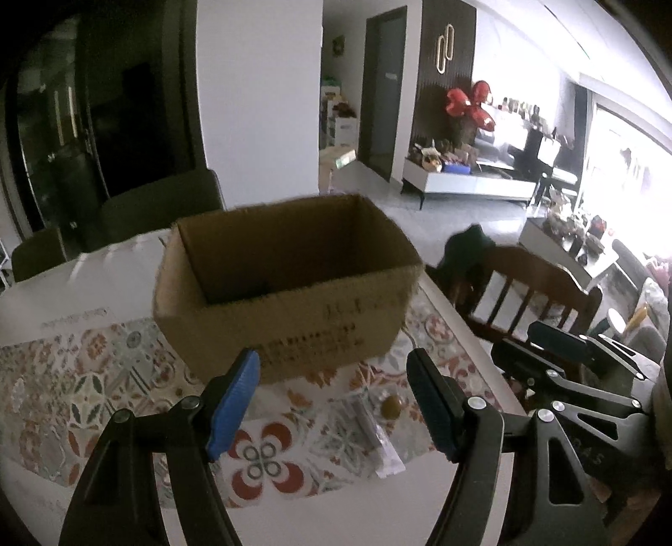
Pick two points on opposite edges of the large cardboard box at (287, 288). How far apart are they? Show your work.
Actual size ≈ 19.9 cm
Edge pixels: (275, 204), (300, 375)
Apparent size = √((300 − 275)² + (375 − 204)²) = 173 px
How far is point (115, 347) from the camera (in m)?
0.293
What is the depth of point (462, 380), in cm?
29.0
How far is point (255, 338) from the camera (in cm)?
20.9
